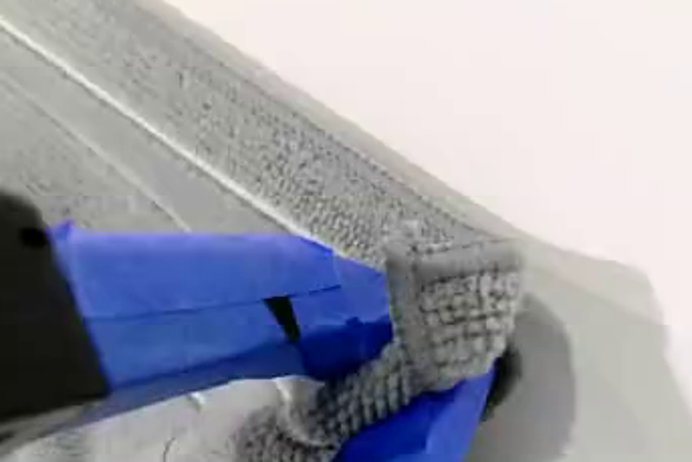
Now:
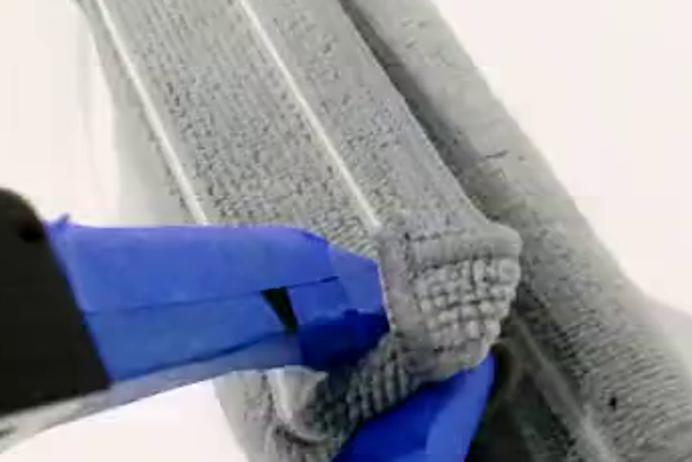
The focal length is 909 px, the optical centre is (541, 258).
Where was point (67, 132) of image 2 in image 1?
out of view
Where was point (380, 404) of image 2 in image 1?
moved
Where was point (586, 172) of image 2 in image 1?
out of view
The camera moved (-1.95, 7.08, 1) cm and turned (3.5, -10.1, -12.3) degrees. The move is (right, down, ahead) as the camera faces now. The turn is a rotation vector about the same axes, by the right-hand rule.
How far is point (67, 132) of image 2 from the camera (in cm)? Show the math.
Same point in image 1: out of view, so can't triangulate
Estimated depth: about 31.6 cm
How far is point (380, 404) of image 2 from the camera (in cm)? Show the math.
Same point in image 1: it moved, so can't triangulate
Estimated depth: about 12.1 cm
